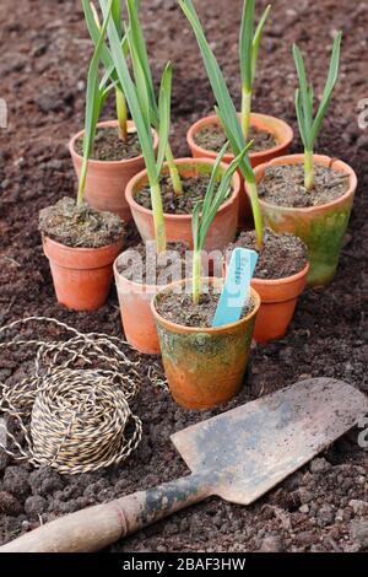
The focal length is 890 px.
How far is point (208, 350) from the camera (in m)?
2.109
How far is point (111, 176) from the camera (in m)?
2.762
